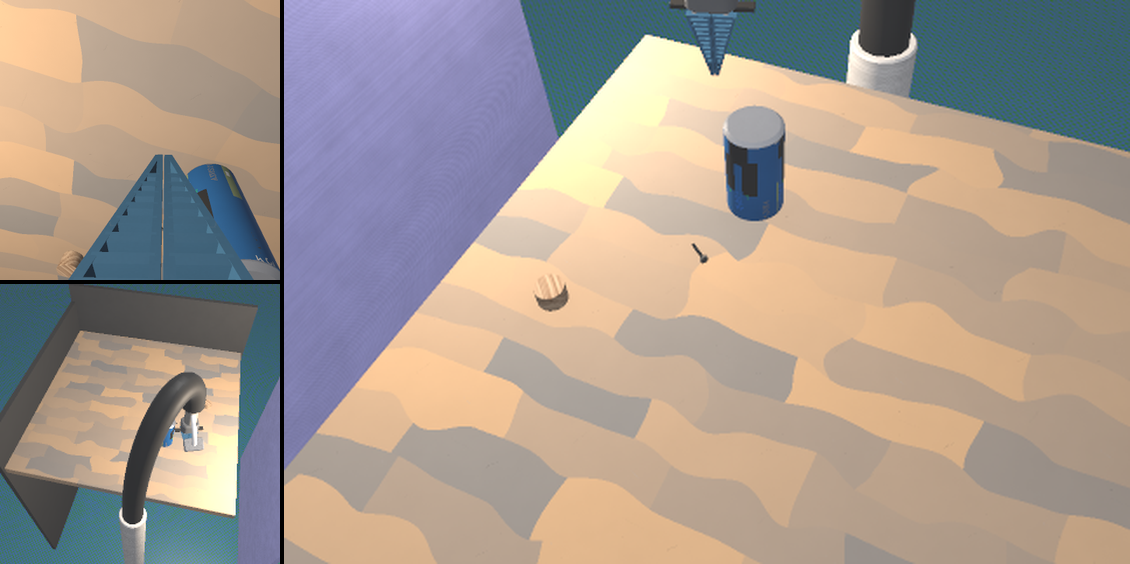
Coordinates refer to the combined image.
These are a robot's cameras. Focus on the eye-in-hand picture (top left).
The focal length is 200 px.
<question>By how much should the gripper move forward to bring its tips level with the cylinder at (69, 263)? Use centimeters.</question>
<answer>8.5 centimeters</answer>
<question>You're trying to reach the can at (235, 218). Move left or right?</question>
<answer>right</answer>
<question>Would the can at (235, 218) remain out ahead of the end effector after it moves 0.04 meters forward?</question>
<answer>no</answer>
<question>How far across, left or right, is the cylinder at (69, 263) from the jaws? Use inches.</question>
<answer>left: 5.7 inches</answer>
